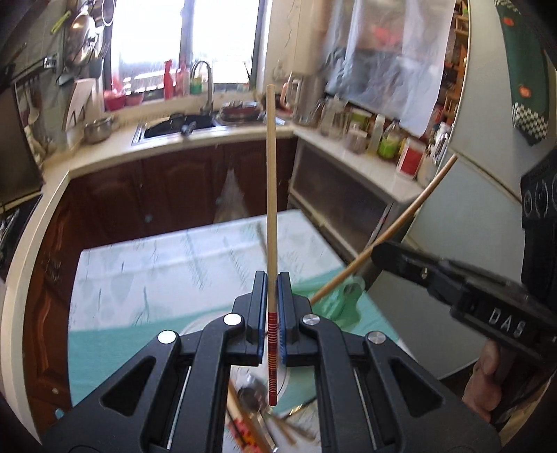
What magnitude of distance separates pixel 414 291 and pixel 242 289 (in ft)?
1.961

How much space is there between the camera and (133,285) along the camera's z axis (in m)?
0.378

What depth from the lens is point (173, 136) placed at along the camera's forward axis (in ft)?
2.642

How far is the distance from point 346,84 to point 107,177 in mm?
1260

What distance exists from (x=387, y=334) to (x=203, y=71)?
1521mm

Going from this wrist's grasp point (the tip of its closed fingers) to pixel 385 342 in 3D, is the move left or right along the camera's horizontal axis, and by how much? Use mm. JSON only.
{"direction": "right", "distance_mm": 41}

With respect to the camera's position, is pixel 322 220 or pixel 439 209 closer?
pixel 439 209

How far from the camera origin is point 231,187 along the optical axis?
3.284 feet

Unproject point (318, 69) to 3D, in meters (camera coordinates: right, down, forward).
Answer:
(0.286, -0.955, 1.097)

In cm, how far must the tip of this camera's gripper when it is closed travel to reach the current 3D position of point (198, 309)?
31.2

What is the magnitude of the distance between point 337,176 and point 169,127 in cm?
84.1

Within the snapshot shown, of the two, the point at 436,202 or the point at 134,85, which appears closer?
the point at 436,202

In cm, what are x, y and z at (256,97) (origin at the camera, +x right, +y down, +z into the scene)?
(-11.7, -83.8, 130.1)

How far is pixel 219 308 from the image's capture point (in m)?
0.379

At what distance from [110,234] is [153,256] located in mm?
603

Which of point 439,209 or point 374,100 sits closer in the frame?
point 439,209

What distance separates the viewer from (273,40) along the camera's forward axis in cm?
106.7

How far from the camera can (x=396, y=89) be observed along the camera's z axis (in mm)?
747

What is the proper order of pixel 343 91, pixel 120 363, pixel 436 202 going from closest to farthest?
pixel 120 363 → pixel 436 202 → pixel 343 91

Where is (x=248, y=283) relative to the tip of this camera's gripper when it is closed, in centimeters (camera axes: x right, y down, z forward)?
(-5.1, 10.0, 30.3)

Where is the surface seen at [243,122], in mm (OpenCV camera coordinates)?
(-156, -501, 1017)

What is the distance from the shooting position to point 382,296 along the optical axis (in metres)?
0.743

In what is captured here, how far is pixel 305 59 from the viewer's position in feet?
3.747

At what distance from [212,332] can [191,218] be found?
1019 mm

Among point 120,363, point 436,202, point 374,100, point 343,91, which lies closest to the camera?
point 120,363

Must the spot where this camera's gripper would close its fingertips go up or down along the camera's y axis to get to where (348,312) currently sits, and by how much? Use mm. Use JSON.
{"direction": "down", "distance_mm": 109}

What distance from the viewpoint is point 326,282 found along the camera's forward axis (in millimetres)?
455
